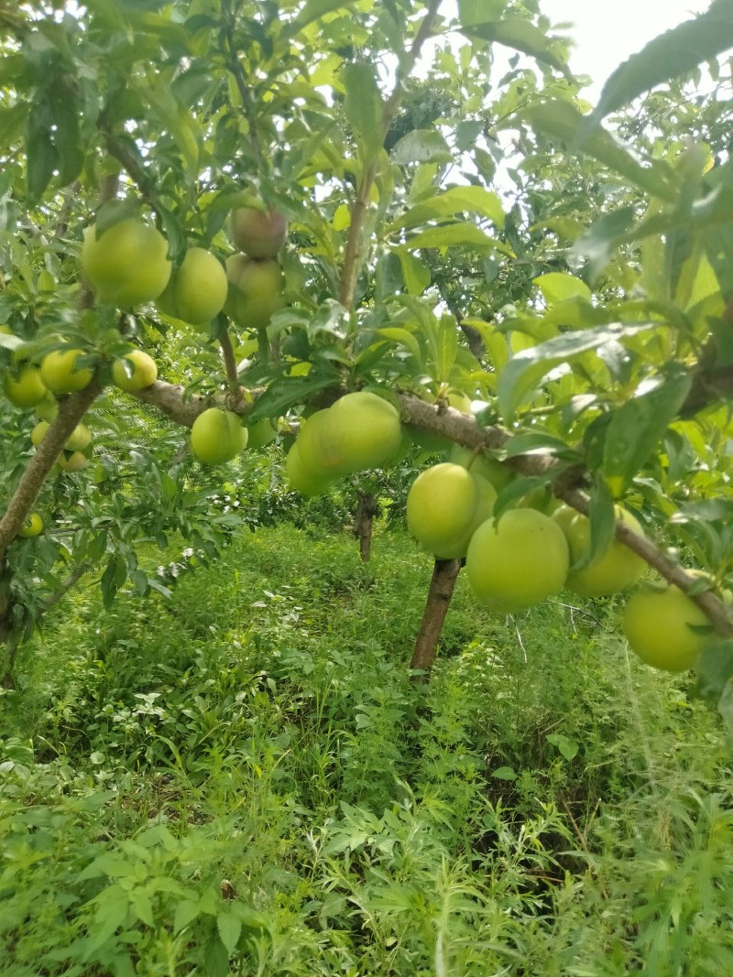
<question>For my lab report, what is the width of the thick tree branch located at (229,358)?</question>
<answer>1.0 centimetres</answer>
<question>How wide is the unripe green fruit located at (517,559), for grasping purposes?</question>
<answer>4.9 centimetres</answer>
